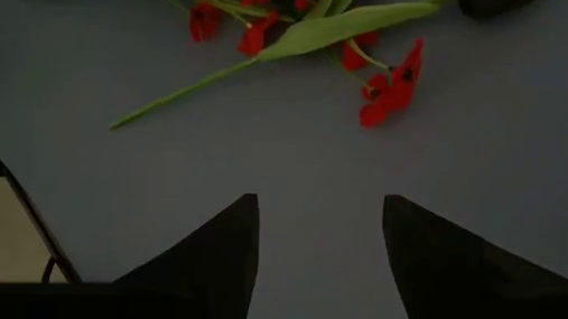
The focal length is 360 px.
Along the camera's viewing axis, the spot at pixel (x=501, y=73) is 7.3 in out.
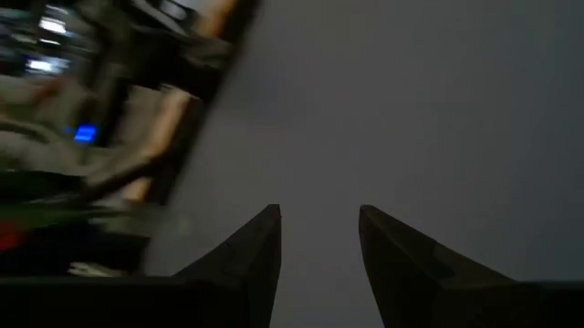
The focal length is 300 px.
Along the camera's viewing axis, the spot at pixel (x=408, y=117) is 11.7 in out.
